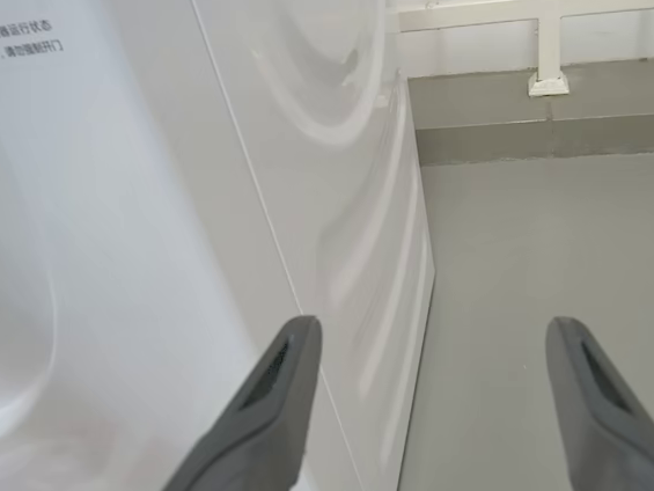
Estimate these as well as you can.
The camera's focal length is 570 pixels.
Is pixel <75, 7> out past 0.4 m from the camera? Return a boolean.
False
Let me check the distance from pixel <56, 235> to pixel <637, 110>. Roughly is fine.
0.89 m
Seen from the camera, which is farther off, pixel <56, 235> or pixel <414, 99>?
Pixel <414, 99>
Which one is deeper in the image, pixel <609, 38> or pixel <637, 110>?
Pixel <609, 38>
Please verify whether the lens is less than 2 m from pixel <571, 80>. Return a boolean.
True
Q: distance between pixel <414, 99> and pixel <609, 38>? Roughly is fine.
0.38 m
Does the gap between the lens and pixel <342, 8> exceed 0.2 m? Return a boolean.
True
